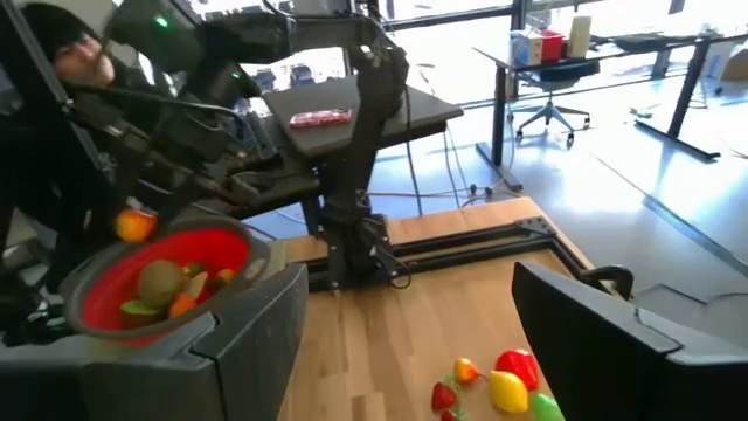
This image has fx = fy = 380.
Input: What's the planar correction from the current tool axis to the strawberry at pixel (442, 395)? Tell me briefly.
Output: Approximately 6.7 cm to the right and 33.5 cm down.
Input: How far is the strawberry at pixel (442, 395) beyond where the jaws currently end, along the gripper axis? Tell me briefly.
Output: 27.3 cm in the pointing direction.
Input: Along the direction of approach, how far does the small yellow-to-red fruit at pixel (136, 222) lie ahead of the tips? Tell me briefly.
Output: 23.5 cm ahead.
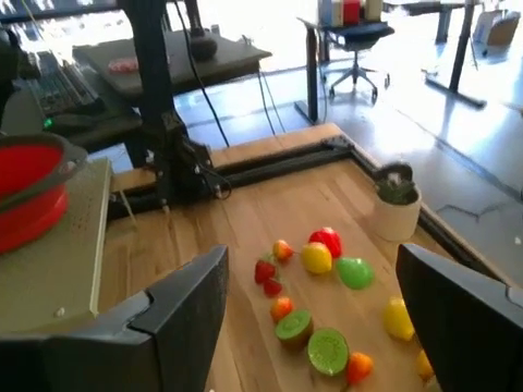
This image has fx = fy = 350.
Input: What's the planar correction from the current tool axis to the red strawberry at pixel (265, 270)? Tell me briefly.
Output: Approximately 4.2 cm to the left and 23.6 cm down.
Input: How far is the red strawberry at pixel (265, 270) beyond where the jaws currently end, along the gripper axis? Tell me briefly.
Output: 36.2 cm in the pointing direction.
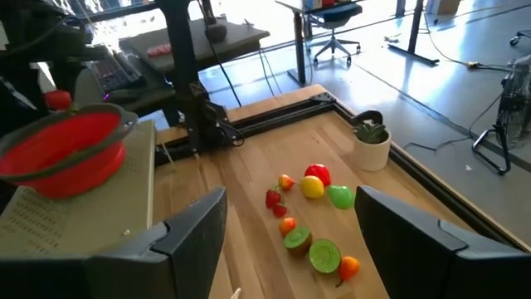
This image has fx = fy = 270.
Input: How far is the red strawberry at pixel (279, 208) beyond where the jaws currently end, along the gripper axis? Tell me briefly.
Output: 35.5 cm in the pointing direction.
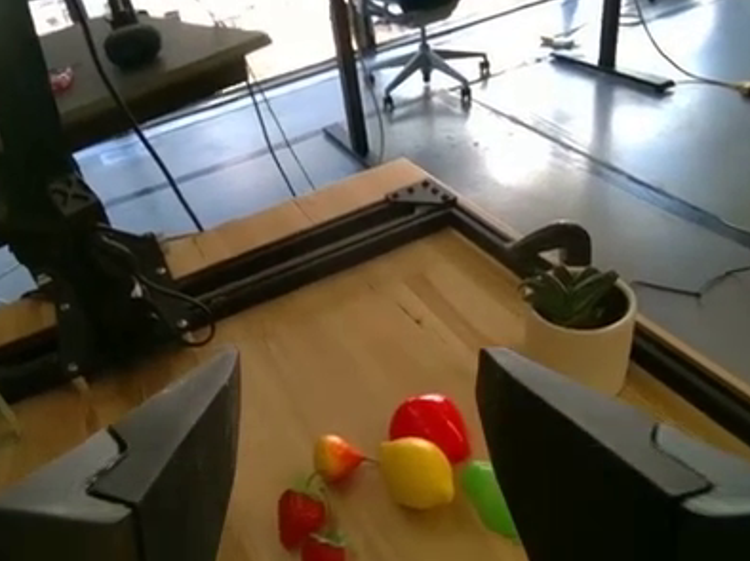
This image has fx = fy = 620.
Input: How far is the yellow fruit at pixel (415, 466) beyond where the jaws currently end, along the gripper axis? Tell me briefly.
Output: 23.2 cm in the pointing direction.
